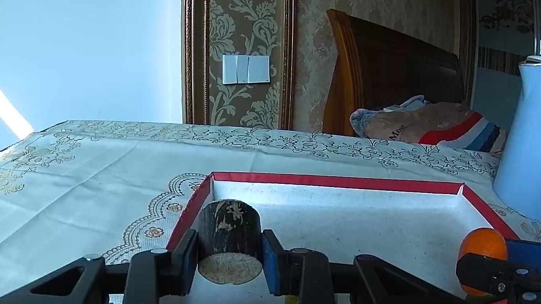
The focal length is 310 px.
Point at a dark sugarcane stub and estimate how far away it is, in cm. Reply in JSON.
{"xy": [228, 227], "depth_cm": 13.5}
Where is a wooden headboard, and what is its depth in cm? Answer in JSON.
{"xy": [384, 66], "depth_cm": 120.9}
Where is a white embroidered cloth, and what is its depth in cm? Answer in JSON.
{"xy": [80, 187], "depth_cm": 35.3}
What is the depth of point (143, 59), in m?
0.788
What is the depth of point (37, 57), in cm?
65.9
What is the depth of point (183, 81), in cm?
81.9
